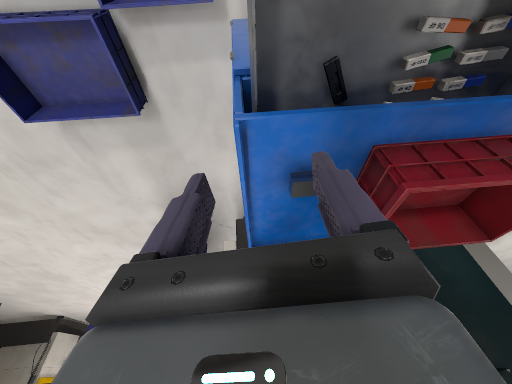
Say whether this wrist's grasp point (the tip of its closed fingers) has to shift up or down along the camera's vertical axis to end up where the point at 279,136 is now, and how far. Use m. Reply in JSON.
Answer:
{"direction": "up", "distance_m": 0.092}

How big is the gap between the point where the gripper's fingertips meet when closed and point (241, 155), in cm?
23.1

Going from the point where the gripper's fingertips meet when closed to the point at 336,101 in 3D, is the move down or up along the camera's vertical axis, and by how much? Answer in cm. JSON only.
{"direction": "up", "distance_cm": 20.3}

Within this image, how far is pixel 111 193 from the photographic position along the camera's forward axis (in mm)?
1610

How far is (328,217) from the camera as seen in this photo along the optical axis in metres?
0.117

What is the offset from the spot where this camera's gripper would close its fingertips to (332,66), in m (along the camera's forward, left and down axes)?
(0.270, -0.155, -0.250)

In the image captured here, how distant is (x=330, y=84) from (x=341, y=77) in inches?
0.97

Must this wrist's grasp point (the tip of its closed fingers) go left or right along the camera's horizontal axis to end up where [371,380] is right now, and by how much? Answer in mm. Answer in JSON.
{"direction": "right", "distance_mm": 18}

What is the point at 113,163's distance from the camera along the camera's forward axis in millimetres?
1394

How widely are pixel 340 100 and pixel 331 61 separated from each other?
9.3 cm

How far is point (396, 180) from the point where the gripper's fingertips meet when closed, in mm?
315

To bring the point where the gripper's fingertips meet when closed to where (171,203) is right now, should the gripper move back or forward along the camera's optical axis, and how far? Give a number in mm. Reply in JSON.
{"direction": "back", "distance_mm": 32}

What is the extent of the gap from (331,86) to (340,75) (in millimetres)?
26

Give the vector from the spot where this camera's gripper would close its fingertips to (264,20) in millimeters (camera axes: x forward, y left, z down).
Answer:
(216, -12, -300)

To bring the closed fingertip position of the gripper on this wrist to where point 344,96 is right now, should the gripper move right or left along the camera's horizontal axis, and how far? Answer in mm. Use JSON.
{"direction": "right", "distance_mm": 202}

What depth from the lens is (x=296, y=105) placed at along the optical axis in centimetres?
49.5

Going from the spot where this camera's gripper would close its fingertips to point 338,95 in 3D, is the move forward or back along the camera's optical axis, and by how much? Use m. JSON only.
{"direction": "forward", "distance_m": 0.318}

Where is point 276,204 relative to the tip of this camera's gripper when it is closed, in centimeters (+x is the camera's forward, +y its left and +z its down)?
(37.7, -5.0, 4.2)

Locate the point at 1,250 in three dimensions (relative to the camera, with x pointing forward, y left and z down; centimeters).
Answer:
(209.8, 260.6, 59.9)

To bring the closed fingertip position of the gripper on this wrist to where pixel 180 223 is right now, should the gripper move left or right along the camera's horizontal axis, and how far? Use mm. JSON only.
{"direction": "left", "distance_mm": 41}
